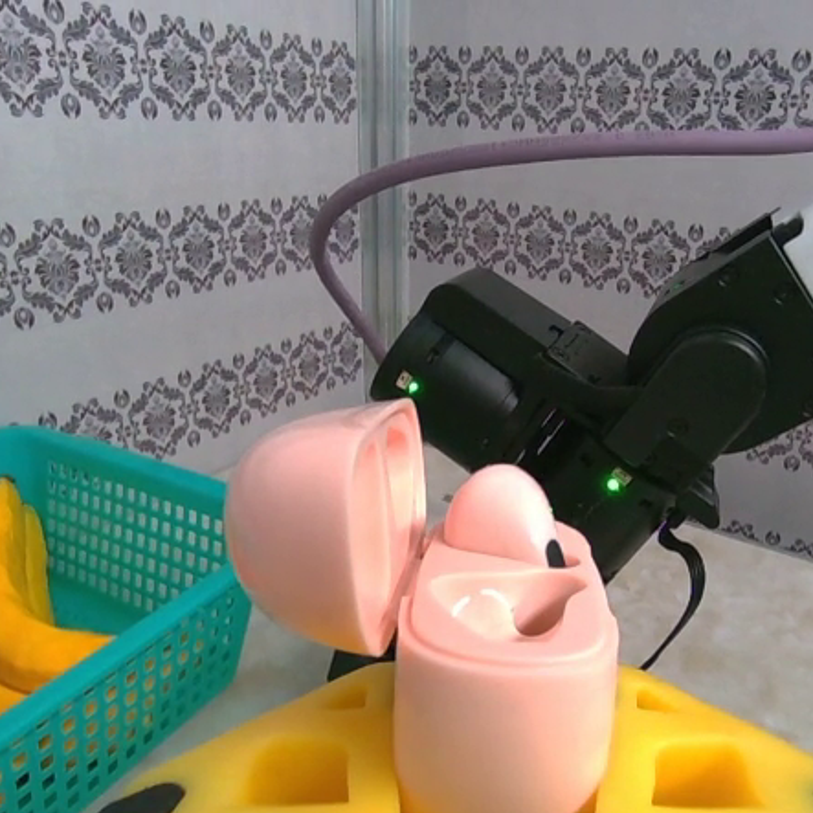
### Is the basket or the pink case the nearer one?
the pink case

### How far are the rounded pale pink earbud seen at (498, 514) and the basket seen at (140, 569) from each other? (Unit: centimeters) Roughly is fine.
44 centimeters

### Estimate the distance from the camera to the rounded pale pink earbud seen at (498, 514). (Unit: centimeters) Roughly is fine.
8 centimeters

